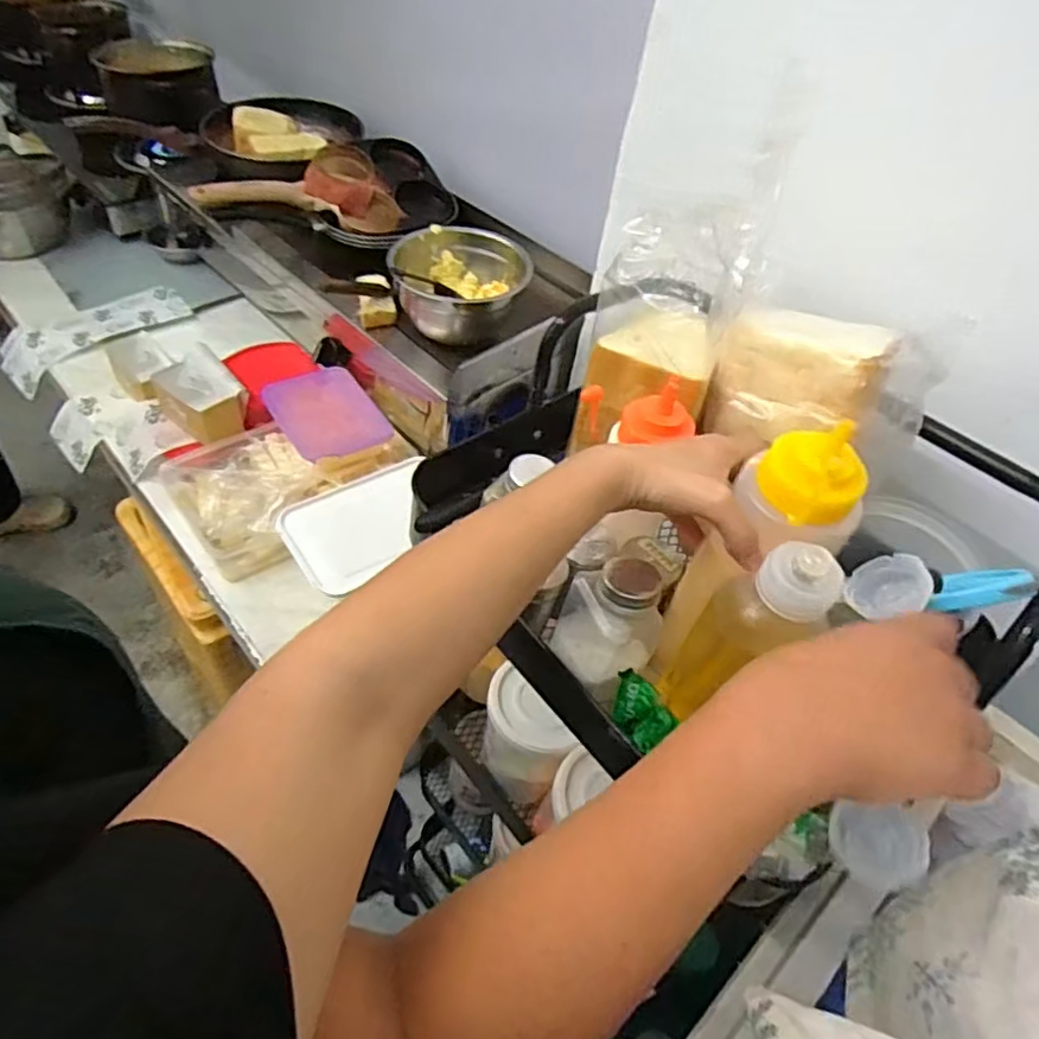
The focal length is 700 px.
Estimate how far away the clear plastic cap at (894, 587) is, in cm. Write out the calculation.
Edge pixels: (842, 599), (934, 579)
Real size: about 4.9 cm
Size in the image = sqrt((934 - 842)^2 + (599 - 579)^2) = 94 px
Depth = focal length * real size / size in the image = 700 * 4.9 / 94 = 36.5 cm
